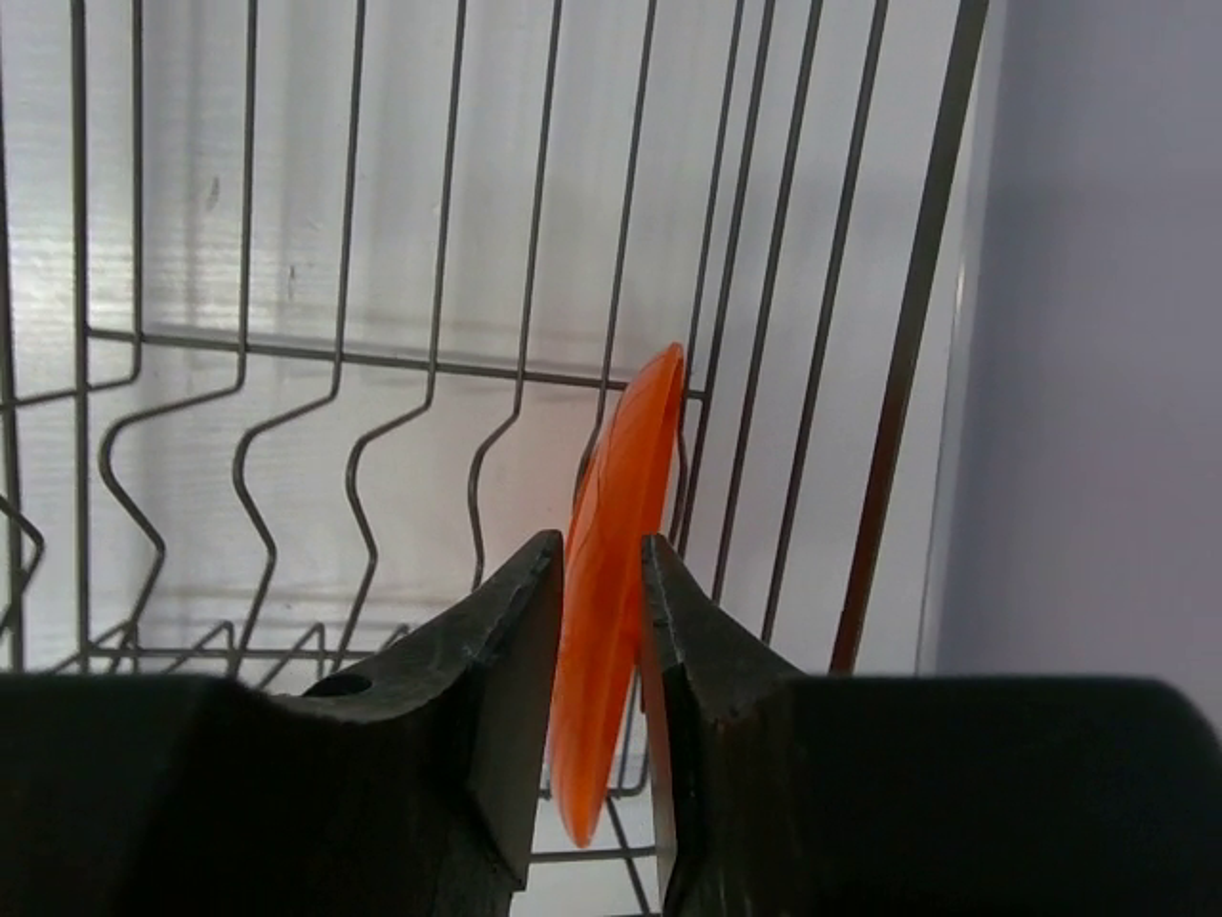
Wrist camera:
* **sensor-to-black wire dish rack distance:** 26.1 centimetres
